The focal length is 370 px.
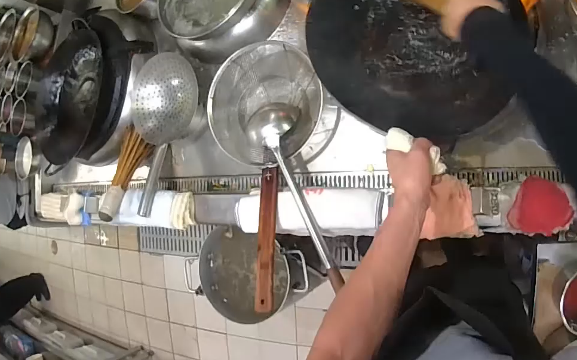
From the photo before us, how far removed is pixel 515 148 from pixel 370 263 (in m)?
0.475

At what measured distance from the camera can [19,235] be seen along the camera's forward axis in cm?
252.9

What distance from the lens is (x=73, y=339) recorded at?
1969 millimetres

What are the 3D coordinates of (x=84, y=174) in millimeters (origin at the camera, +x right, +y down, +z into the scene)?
(-776, -25, 1238)

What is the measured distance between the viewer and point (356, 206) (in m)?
0.746

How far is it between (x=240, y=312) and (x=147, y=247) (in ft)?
3.590

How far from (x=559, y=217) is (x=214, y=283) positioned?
985mm

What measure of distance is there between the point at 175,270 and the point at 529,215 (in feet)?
5.523

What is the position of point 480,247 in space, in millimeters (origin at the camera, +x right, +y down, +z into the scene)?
(738, 262, 1269)

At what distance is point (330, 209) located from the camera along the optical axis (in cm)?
76.7

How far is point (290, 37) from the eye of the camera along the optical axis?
0.895m

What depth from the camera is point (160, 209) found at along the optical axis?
0.905 meters

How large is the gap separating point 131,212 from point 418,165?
0.775 metres

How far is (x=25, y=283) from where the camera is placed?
8.164ft

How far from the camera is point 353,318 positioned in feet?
1.411

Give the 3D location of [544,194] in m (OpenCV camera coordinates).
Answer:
(0.521, 0.027, 0.621)

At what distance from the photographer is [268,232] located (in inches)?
30.22
